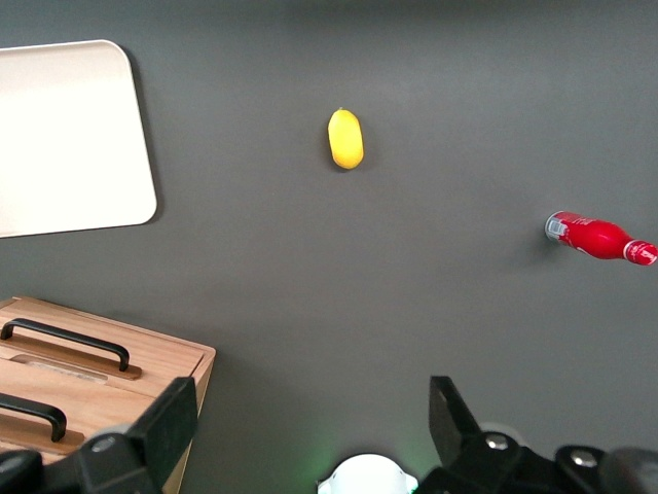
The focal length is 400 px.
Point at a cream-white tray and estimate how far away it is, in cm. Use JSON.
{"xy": [62, 134], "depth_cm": 57.8}
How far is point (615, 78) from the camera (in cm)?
58.6
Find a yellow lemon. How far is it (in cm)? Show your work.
Pixel: (345, 138)
Endpoints: (341, 108), (350, 169)
Span in the image = sqrt((350 - 341)**2 + (169 - 108)**2) = 62 px
Physical span ~ 8.6 cm
Depth = focal length * physical span / span in the image = 400 * 8.6 / 62 = 55.5 cm
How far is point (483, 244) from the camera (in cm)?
63.9
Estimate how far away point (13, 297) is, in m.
0.626
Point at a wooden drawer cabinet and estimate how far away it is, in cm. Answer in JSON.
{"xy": [82, 360], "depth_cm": 52.8}
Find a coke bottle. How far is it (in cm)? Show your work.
Pixel: (596, 237)
Endpoints: (597, 257), (606, 221)
Span in the image = sqrt((606 - 597)**2 + (257 - 221)**2) = 37 px
Physical span ~ 5.1 cm
Depth = focal length * physical span / span in the image = 400 * 5.1 / 37 = 55.1 cm
